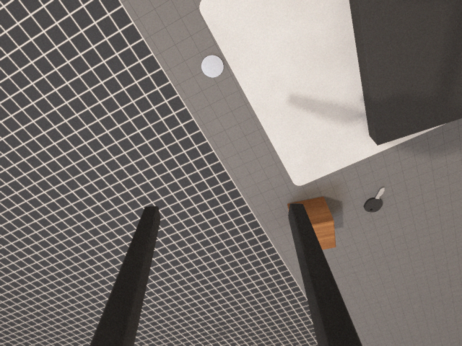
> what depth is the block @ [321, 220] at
About 40.4 centimeters.
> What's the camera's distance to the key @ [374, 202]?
About 44.5 centimeters.
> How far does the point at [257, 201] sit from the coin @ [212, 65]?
About 19.7 centimeters.
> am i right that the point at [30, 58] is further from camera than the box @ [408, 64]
Yes.
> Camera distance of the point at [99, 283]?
About 155.7 centimeters.
